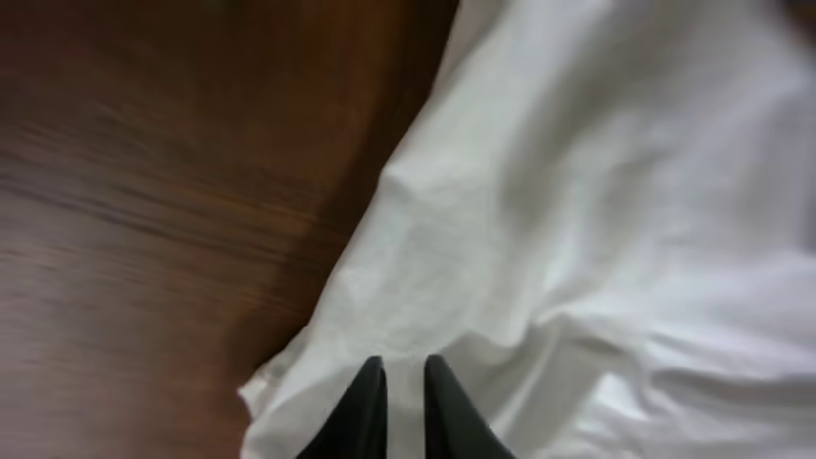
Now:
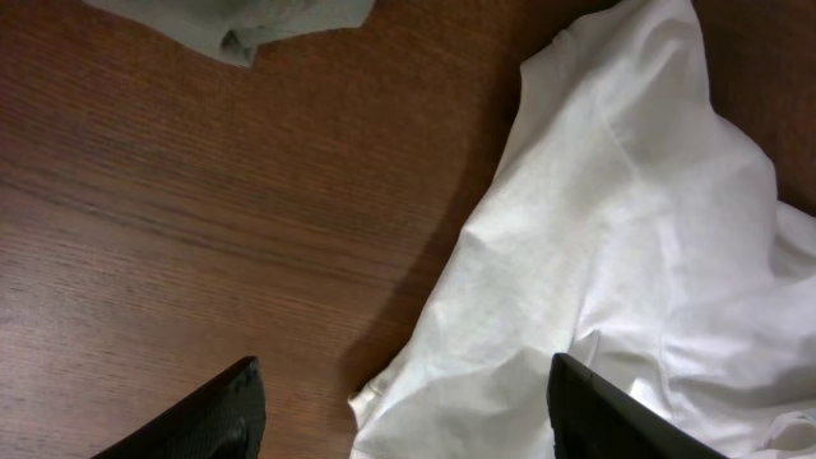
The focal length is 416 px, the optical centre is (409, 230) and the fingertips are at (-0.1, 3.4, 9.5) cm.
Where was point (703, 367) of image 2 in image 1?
[694, 361]
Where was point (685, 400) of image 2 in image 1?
[667, 400]
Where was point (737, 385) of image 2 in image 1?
[737, 381]
